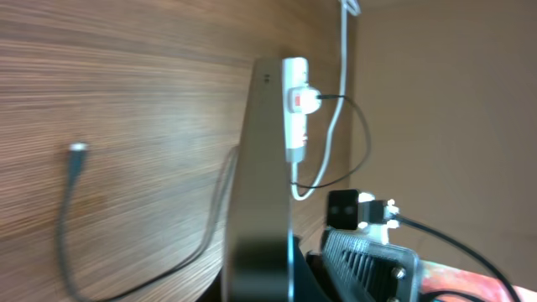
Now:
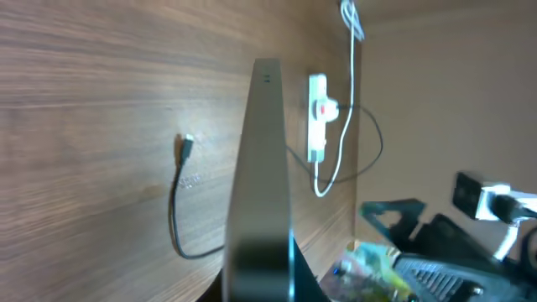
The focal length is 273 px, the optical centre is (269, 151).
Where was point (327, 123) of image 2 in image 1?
[308, 116]
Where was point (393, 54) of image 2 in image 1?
[393, 33]
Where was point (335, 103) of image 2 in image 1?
[315, 92]
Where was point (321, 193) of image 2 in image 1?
[301, 197]
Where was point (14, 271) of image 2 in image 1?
out of view
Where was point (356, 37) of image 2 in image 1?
[349, 10]
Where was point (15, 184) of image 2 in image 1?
out of view
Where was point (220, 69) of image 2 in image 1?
[136, 49]
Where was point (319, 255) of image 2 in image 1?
hidden
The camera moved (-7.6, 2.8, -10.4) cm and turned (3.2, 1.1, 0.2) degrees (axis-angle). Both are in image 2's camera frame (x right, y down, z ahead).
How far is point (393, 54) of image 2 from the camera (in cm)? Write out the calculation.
In image 1: (393, 33)
Lens distortion: small
Corrected for the turn = (393, 33) rotated by (-3.2, -1.1, -0.2) degrees = (384, 51)
Disparity in x = 384 − 393 = -9 px, too small to triangulate
Estimated depth ≈ 90.4 cm
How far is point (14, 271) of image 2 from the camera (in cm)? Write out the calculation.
In image 1: out of view, so can't triangulate
Estimated depth ≈ 21.9 cm
